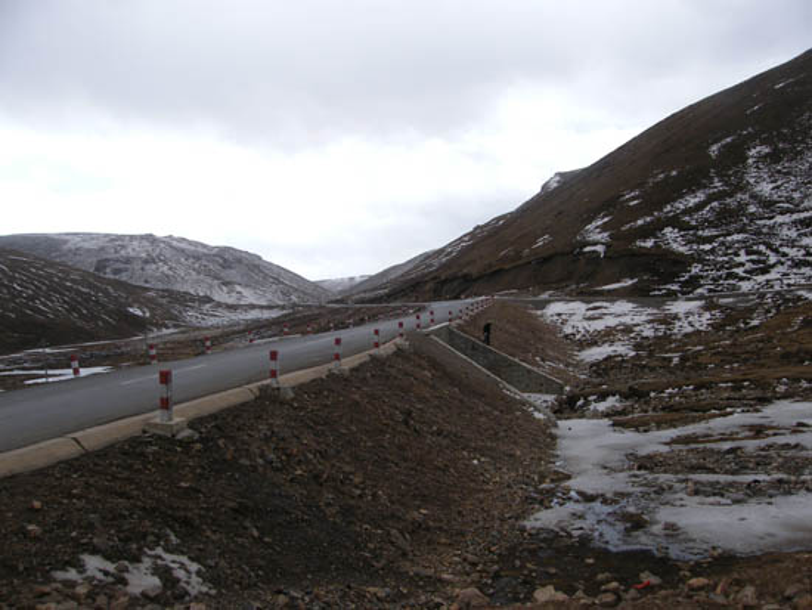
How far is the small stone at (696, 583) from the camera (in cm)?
574.6
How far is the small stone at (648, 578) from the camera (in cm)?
639.1
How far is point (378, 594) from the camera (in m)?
6.215
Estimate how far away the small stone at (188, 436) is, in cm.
752.7
